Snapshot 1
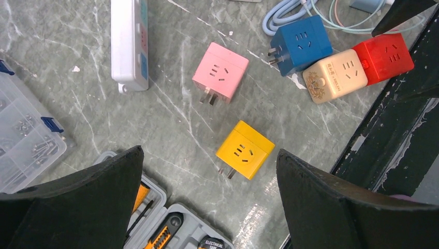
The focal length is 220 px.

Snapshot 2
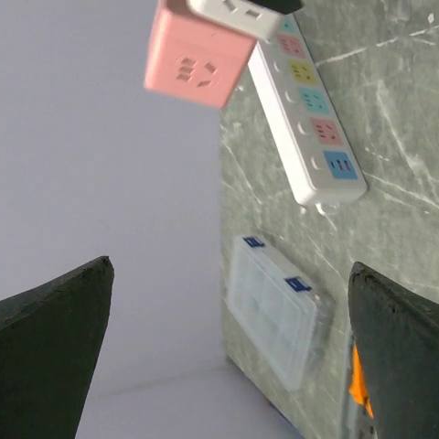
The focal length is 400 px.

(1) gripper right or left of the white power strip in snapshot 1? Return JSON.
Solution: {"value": "right"}
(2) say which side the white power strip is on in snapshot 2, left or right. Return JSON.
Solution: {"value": "right"}
